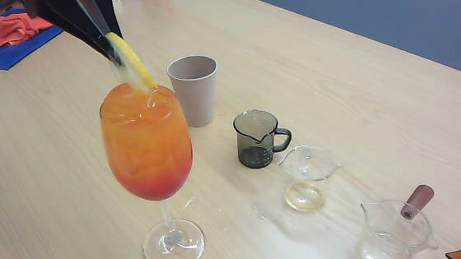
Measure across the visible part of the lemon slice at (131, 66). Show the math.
True size ≈ 5.6 cm
Edge pixels: (107, 33), (147, 88)
Size in the image = √((147 − 107)² + (88 − 33)²) = 68 px
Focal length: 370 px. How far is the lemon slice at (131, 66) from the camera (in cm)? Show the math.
Depth = focal length × true size / size in the image = 370 × 5.6 / 68 = 30.5 cm
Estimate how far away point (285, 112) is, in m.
0.614
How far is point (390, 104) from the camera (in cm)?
60.0
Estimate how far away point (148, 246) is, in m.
0.445
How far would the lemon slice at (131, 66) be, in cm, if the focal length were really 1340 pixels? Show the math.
Depth = focal length × true size / size in the image = 1340 × 5.6 / 68 = 110.4 cm
